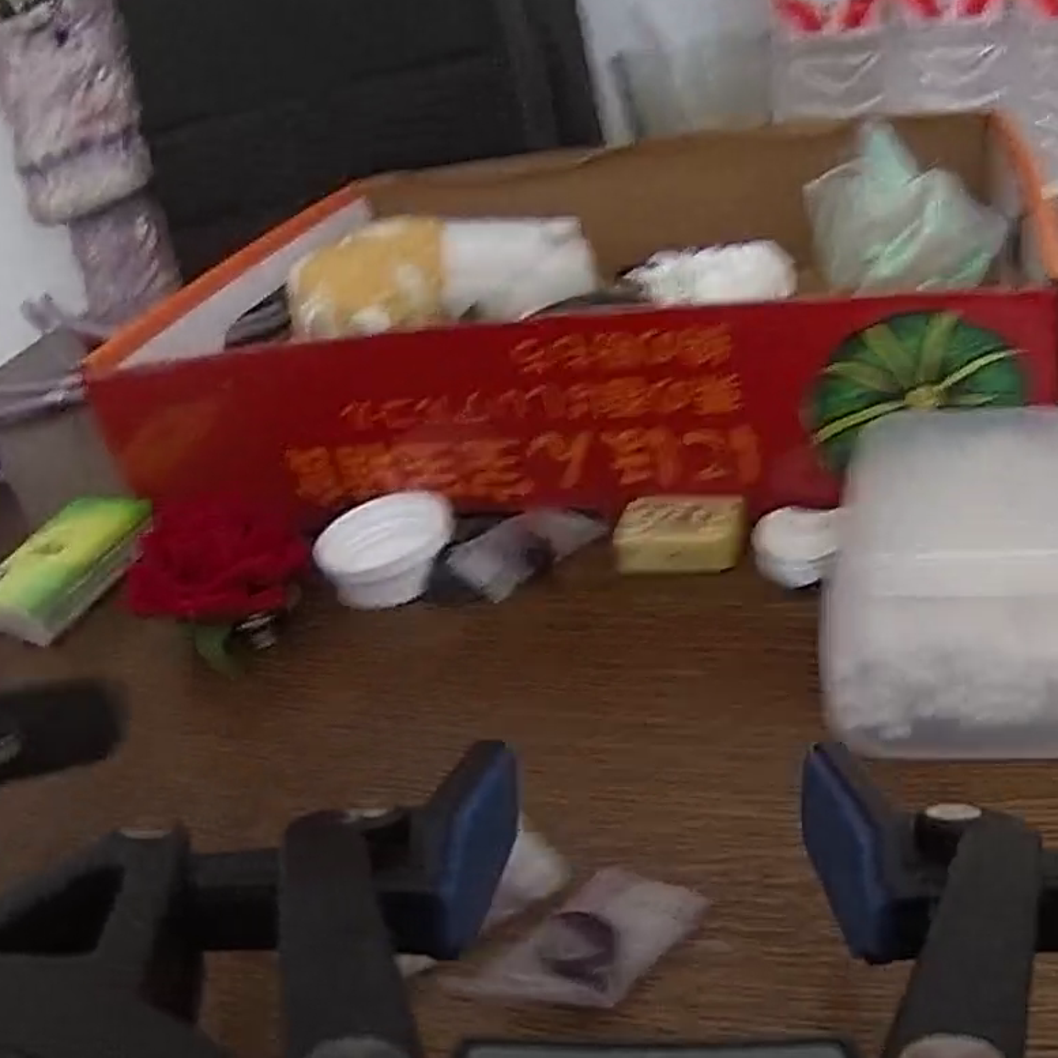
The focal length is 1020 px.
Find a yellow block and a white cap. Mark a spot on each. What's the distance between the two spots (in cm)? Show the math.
Yellow block: pixel (680, 533), depth ≈ 27.6 cm
White cap: pixel (380, 546), depth ≈ 28.7 cm
Offset across the image ≈ 8.7 cm
Depth offset = 28.7 - 27.6 = 1.1 cm
Total distance = √(offset across the image² + depth offset²) = √(8.7² + 1.1²) = 8.8 cm
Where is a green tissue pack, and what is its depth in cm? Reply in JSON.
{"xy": [64, 567], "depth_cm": 30.8}
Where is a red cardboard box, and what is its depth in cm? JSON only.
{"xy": [588, 417], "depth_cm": 27.9}
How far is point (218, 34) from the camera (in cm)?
47.7
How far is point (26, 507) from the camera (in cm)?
40.8
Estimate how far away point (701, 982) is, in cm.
17.1
